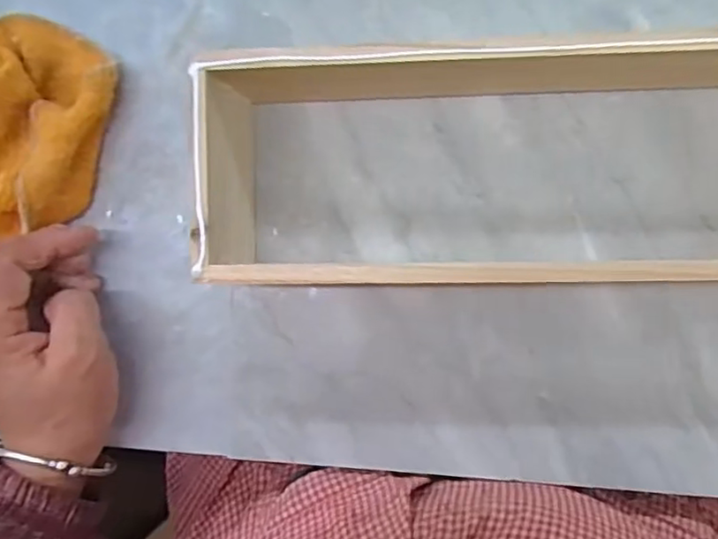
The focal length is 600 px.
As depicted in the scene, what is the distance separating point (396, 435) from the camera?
1.018 ft

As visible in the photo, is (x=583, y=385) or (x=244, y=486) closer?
(x=583, y=385)

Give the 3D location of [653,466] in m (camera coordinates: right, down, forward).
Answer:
(0.149, 0.100, 0.288)

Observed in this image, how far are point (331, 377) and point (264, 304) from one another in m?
0.052

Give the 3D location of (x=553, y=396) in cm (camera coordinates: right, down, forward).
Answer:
(10.0, 6.5, 29.7)

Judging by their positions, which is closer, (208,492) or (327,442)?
(327,442)

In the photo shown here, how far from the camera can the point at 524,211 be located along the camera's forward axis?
0.298 metres

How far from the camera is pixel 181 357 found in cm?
34.3

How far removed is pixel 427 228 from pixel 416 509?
137mm

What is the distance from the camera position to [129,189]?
346mm

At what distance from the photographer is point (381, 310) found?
0.312 m

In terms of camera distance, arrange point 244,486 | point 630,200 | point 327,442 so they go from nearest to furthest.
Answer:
point 630,200, point 327,442, point 244,486

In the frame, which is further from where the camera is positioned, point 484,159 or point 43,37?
point 43,37

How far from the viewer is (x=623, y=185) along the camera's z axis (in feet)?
0.945

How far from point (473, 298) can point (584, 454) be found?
98 millimetres

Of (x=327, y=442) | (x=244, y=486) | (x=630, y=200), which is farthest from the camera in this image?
(x=244, y=486)

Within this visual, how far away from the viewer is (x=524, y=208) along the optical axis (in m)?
0.298

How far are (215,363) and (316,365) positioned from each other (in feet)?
0.188

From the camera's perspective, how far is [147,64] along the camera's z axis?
1.111 feet

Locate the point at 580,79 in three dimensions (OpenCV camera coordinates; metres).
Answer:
(0.099, -0.085, 0.259)

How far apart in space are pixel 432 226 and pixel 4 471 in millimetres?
234

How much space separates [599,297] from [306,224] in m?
0.155

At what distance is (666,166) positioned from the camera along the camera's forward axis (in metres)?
0.283
